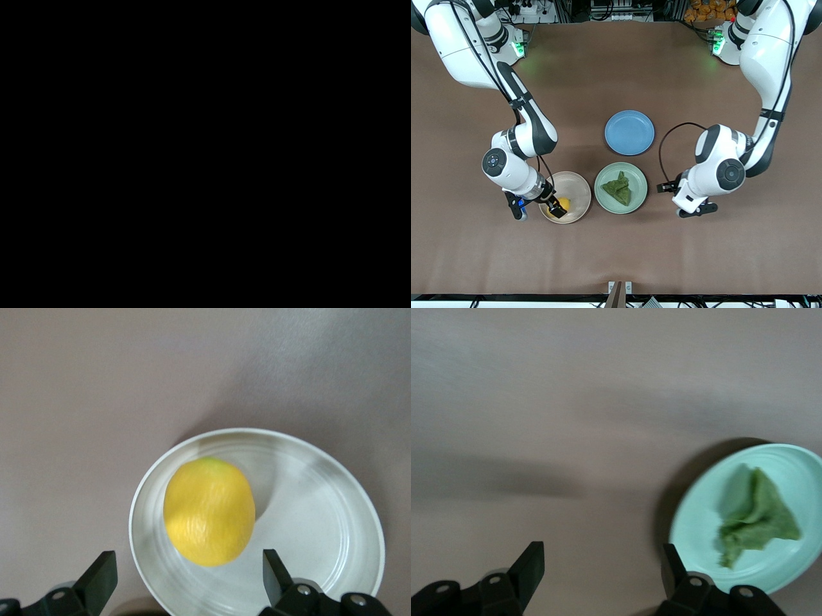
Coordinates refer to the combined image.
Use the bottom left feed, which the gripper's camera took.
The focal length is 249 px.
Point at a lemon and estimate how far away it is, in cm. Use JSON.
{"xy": [209, 510], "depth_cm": 16.7}
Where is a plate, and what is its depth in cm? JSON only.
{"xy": [314, 520], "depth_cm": 19.2}
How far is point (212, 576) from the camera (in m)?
0.23
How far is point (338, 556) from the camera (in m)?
0.19
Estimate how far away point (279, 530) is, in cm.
20.3
